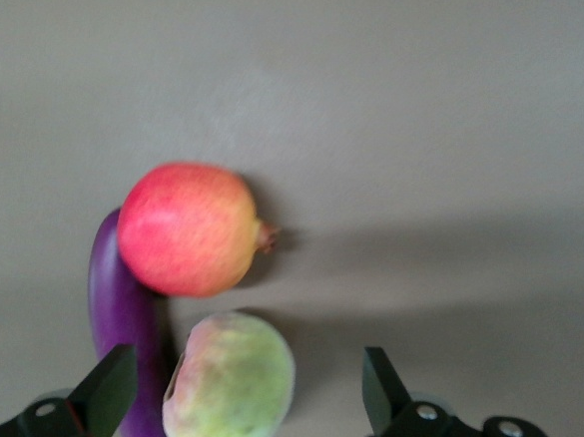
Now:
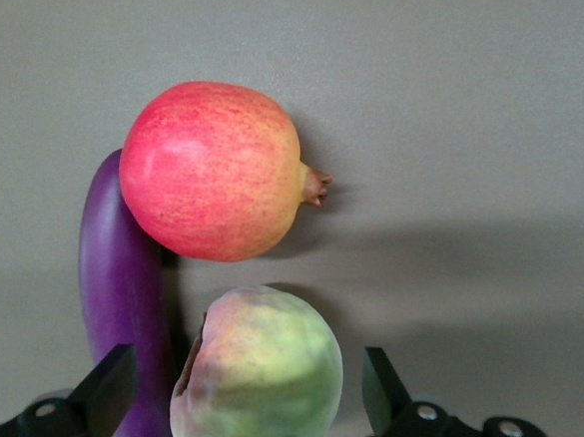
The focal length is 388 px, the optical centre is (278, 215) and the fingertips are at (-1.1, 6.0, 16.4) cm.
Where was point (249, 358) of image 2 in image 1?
[217, 370]
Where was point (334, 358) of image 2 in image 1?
[284, 367]
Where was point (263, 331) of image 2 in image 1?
[227, 350]
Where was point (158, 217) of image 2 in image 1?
[147, 269]
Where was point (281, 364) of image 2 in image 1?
[240, 374]
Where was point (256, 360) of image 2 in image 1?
[222, 371]
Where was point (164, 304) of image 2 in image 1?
[157, 328]
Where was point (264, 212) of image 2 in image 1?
[223, 263]
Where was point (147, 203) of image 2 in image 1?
[138, 260]
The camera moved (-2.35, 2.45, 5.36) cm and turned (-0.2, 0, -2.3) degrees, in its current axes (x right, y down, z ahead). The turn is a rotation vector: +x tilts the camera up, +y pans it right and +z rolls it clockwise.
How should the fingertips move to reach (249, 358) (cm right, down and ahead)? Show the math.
In image 1: (217, 370)
Lens distortion: small
Corrected for the turn = (217, 370) rotated by (0.2, 0, 2.3) degrees = (211, 366)
Disparity in x = 211 - 249 = -38 px
Pixels from centre = 211 - 278 = -67 px
Depth = (focal length · move right - pixels from centre · move ahead) / disparity = (388 · (-2.35) - (-67) · 5.36) / (-38) = (-911.8 - (-359.12)) / (-38) = -552.68 / (-38) = 14.5 cm
Right of the camera = (x - centre x) · depth / focal length = (249 - 278) · 14.5 / 388 = -1.1 cm
Down from the camera = (y - centre y) · depth / focal length = (358 - 215) · 14.5 / 388 = 5.3 cm
Offset = (right, down, depth) - fingertips = (-1.1, 5.3, 14.5) - (-1.1, 6.0, 16.4) = (0.0, -0.7, -1.9) cm
If I closed now, would that point be between the fingertips? yes
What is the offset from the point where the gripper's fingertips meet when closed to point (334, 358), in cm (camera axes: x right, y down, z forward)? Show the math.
In image 1: (284, 367)
Lens distortion: small
Corrected for the turn = (284, 367) rotated by (0.2, 0, 2.3) degrees = (278, 366)
Disparity in x = 278 - 334 = -56 px
Pixels from centre = 278 - 278 = 0 px
Depth = (focal length · move right - pixels from centre · move ahead) / disparity = (388 · (-2.35) - 0 · 5.36) / (-56) = (-911.8 - 0) / (-56) = -911.8 / (-56) = 16.3 cm
Right of the camera = (x - centre x) · depth / focal length = (334 - 278) · 16.3 / 388 = 2.4 cm
Down from the camera = (y - centre y) · depth / focal length = (358 - 215) · 16.3 / 388 = 6.0 cm
Offset = (right, down, depth) - fingertips = (2.4, 6.0, 16.3) - (-1.1, 6.0, 16.4) = (3.5, 0.0, -0.1) cm
If I closed now, would that point be between the fingertips? maybe
